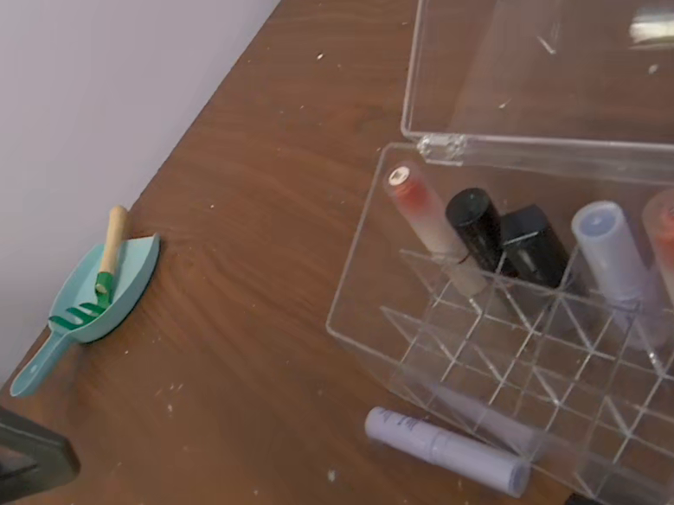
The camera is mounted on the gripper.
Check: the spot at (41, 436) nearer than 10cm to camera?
no
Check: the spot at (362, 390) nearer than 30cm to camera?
no
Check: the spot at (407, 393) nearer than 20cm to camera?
no
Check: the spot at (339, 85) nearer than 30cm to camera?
no
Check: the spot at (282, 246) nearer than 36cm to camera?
no
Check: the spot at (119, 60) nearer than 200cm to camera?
yes
